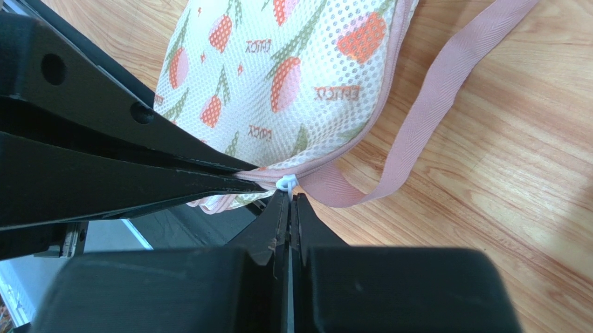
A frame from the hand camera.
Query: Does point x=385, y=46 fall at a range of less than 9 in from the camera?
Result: yes
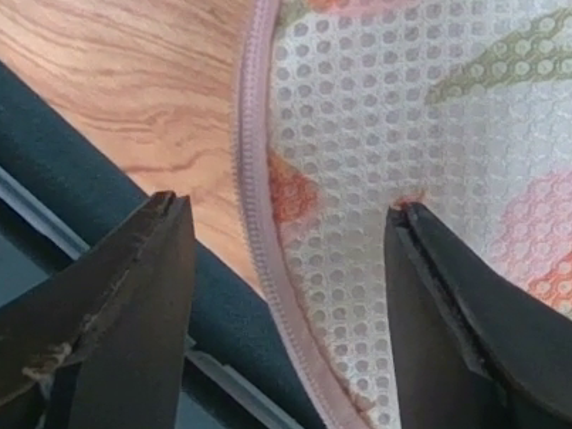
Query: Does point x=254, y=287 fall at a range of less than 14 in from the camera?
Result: yes
